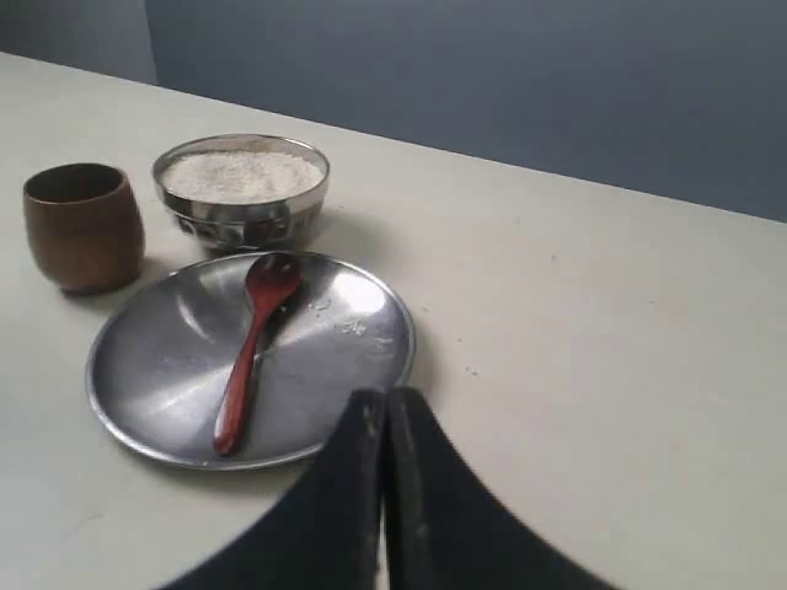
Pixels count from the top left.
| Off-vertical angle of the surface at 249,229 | 15 degrees |
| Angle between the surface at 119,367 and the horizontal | 23 degrees |
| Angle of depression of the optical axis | 35 degrees |
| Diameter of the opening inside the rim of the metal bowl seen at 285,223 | 14 centimeters |
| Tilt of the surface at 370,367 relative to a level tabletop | 13 degrees |
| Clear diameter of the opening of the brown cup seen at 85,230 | 6 centimeters |
